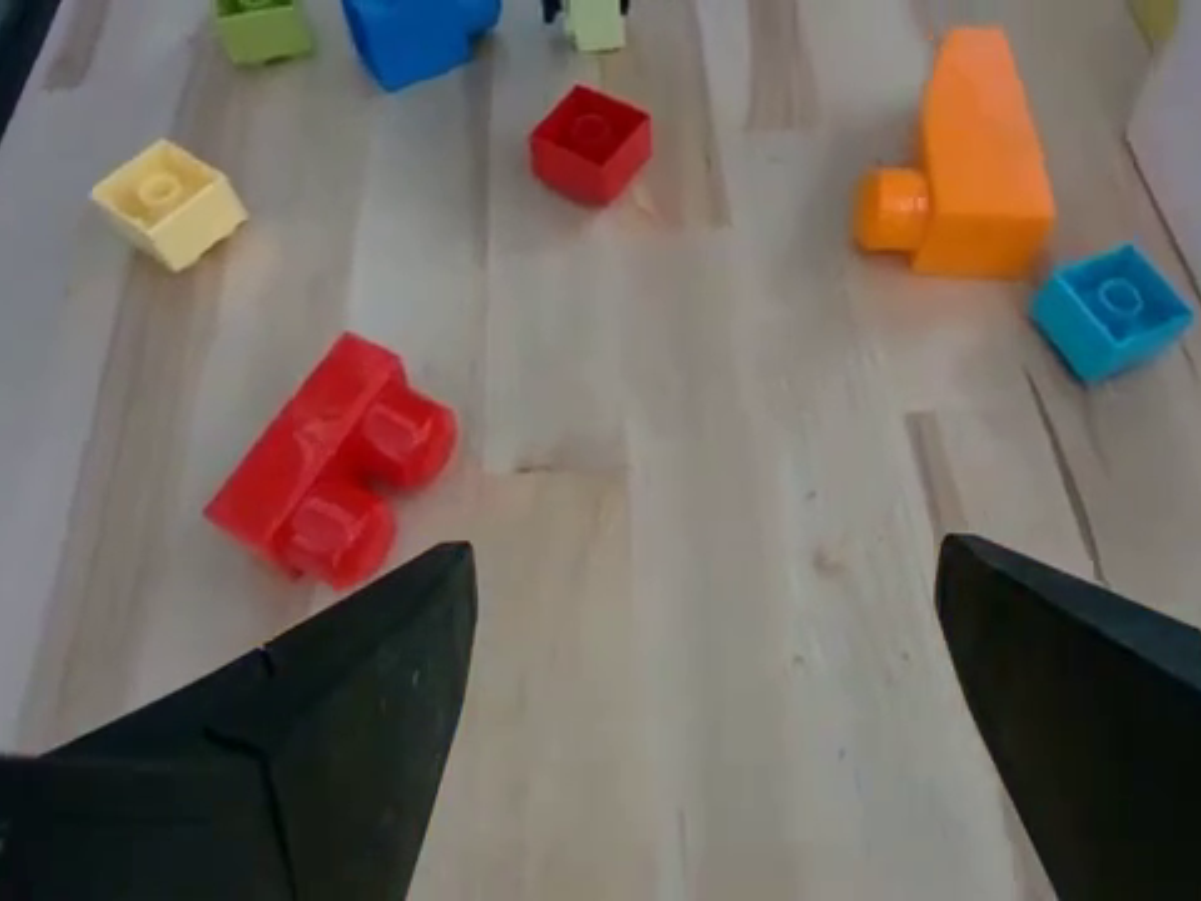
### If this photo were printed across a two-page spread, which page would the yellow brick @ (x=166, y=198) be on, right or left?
Left

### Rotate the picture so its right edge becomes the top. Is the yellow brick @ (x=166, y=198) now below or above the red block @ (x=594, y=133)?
Below

